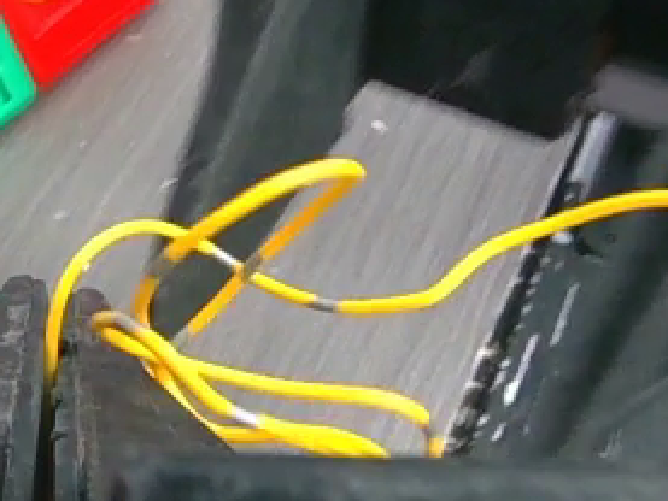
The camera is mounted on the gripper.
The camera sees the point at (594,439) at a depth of 14.2 cm.
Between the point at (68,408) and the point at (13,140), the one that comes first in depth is the point at (68,408).
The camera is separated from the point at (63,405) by 9.6 cm.
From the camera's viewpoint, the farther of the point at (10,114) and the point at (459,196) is the point at (459,196).
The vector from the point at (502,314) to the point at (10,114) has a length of 26.9 cm.
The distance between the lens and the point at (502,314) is 56.8 cm.
